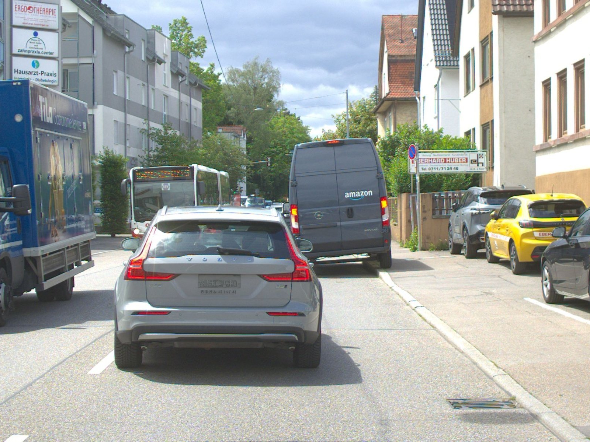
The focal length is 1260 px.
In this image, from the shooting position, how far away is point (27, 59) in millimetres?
47884

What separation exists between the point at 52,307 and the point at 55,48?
104 ft

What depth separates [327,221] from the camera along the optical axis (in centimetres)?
2563

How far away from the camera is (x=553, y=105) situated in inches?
1290

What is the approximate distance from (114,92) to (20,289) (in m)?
56.6

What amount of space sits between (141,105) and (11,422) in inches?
2749

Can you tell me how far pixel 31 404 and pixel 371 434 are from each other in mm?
2738

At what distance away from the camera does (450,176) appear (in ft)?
134

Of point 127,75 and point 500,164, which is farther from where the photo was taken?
point 127,75

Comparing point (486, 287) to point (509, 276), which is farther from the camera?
point (509, 276)

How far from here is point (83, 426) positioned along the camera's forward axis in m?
8.54

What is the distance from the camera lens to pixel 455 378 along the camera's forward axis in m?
11.2

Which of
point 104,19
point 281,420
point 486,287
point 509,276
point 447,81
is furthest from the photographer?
point 104,19

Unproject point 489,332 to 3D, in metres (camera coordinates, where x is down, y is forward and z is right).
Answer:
(1.29, 14.75, 2.26)

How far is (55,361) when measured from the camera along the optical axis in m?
12.0

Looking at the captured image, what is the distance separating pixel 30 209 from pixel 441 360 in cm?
688

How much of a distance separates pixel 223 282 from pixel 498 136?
3389 cm

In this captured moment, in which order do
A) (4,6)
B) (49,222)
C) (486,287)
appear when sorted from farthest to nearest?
(4,6), (486,287), (49,222)

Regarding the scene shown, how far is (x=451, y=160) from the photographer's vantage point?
39750 millimetres

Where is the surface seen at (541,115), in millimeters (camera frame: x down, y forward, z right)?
(-3266, 39207, 7632)

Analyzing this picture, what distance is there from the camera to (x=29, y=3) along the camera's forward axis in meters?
47.9

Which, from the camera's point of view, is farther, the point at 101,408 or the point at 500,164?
the point at 500,164

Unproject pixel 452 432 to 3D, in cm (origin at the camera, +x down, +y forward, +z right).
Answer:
(142, 851, 106)
